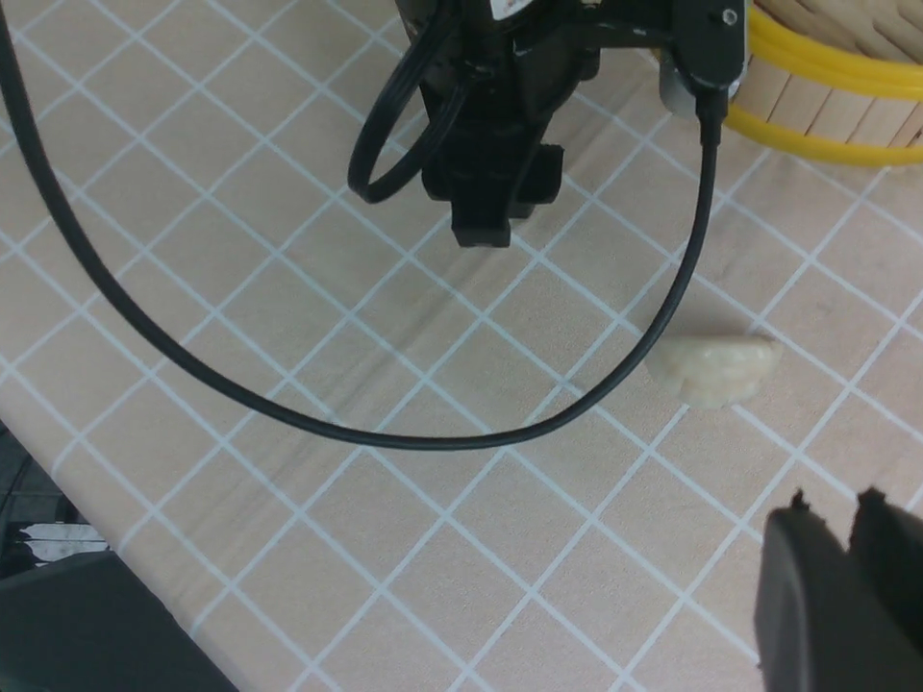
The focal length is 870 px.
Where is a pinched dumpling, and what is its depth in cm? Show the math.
Position in the image: (711, 368)
Edges: (648, 371), (772, 371)
Apparent size = 772 - 648 = 124 px
Actual size ≈ 5.3 cm
Distance from the camera = focal length * actual size / apparent size = 870 * 5.3 / 124 = 37.2 cm
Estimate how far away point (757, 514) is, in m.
0.37
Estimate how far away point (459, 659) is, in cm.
36.0
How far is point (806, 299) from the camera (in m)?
0.40
